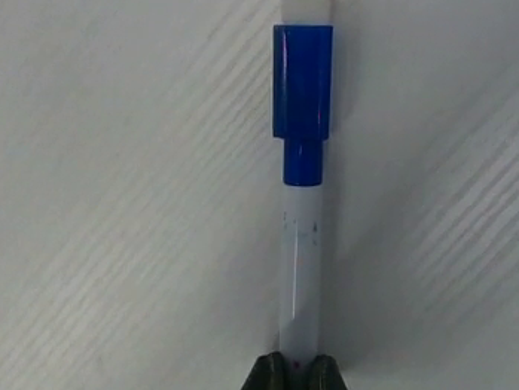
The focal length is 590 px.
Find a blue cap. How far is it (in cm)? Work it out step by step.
Pixel: (302, 45)
Edges: (303, 26), (303, 185)
Size in the image = 185 - 26 = 159 px
Physical size ~ 3.2 cm
Depth = focal length * physical size / size in the image = 590 * 3.2 / 159 = 11.9 cm
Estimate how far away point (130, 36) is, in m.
0.135
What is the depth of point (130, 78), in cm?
13.8
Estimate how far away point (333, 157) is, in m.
0.139
